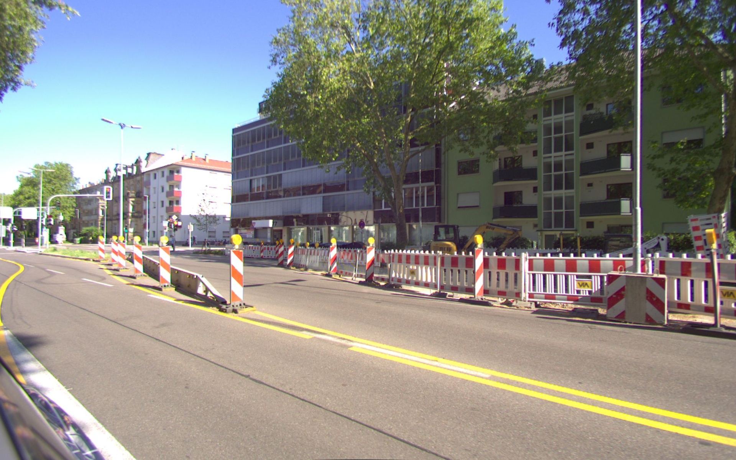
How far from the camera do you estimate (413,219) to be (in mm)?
34929

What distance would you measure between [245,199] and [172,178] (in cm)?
2435

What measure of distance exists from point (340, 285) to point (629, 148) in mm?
28292

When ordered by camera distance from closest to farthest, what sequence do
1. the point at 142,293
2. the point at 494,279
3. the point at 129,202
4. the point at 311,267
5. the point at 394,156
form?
the point at 142,293, the point at 494,279, the point at 311,267, the point at 394,156, the point at 129,202

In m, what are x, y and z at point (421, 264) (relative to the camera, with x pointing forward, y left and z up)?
(10.34, -1.60, -0.93)

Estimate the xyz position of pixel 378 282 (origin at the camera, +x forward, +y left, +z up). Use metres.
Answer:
(12.97, -0.54, -1.78)

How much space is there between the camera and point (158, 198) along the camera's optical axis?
239ft

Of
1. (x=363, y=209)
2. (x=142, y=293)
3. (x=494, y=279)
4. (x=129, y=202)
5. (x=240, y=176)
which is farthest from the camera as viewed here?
(x=129, y=202)

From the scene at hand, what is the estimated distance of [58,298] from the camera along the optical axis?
9.62 metres

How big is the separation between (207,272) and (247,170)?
1512 inches

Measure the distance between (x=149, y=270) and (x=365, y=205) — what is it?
967 inches

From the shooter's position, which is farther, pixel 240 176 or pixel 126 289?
pixel 240 176

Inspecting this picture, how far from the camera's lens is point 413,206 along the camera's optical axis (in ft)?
139

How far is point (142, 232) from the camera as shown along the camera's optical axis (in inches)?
3043

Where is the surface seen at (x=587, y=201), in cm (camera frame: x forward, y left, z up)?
(2727, -1603, 190)

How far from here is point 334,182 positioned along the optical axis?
41.5 meters

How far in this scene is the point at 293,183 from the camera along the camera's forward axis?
4607 centimetres

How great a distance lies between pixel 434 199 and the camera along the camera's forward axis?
33459mm

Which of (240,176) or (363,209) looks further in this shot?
(240,176)

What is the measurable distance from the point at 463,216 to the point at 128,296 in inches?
1058

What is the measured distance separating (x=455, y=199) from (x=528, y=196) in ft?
18.8

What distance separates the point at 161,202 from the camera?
235 ft

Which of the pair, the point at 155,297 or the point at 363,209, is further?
the point at 363,209
